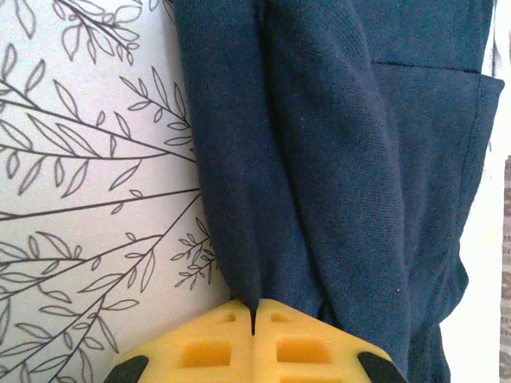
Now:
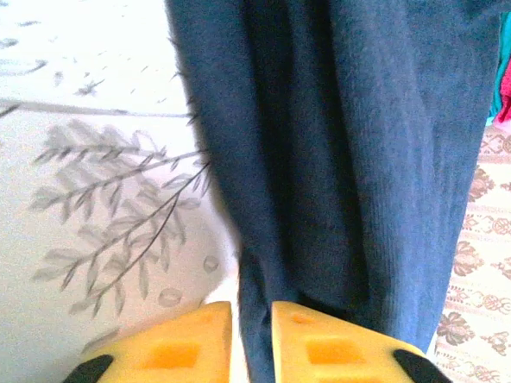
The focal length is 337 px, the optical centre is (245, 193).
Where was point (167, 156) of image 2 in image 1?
[81, 257]
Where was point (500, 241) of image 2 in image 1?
out of view
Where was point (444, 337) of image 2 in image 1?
[510, 381]
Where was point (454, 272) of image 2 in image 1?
out of view
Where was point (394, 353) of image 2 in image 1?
on the gripper
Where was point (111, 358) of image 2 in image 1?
on the gripper
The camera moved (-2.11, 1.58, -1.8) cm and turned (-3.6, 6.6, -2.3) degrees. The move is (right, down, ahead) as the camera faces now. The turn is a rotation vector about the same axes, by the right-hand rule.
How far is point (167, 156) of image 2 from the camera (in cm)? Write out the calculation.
In image 1: (81, 257)
Lens distortion: small
Without the rotation = (81, 257) rotated by (3.6, -6.6, 2.3) degrees = (30, 231)
Parallax in x = 30 - 167 = -137 px
Pixels from centre = 30 - 245 = -215 px
Depth = (focal length * move right - pixels from centre * move ahead) / parallax = (337 * (-2.11) - (-215) * (-1.8)) / (-137) = (-711.07 - 387) / (-137) = -1098.07 / (-137) = 8.0 cm
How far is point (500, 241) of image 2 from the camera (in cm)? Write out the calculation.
In image 1: out of view, so can't triangulate
Estimated depth ≈ 57.8 cm
